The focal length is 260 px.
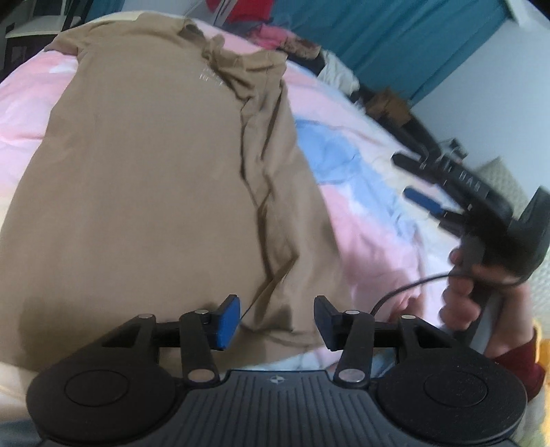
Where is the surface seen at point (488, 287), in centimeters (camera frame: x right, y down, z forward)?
(18.9, 4.3, 17.0)

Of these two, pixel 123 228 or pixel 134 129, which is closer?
pixel 123 228

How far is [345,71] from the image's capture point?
1190 millimetres

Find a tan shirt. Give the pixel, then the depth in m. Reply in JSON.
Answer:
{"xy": [144, 178], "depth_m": 0.212}

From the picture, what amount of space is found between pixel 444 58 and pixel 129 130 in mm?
2408

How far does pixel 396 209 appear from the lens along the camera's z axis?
0.57 m

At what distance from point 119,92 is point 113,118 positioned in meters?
0.05

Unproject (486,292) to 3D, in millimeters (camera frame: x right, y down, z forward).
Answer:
(187, 47, 170)

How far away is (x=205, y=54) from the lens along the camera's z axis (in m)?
0.39

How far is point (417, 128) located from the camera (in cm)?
166.8

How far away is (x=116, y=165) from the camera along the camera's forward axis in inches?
7.83

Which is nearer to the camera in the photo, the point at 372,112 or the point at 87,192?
the point at 87,192

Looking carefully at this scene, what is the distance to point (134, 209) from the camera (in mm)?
193

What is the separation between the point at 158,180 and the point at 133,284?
10.5cm

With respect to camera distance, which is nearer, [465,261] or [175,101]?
[465,261]

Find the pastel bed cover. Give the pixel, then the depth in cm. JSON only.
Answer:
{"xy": [364, 220], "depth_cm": 42.3}

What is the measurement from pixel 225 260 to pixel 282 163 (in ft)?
0.56

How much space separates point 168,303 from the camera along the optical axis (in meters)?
0.18

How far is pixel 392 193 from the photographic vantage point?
0.60 m
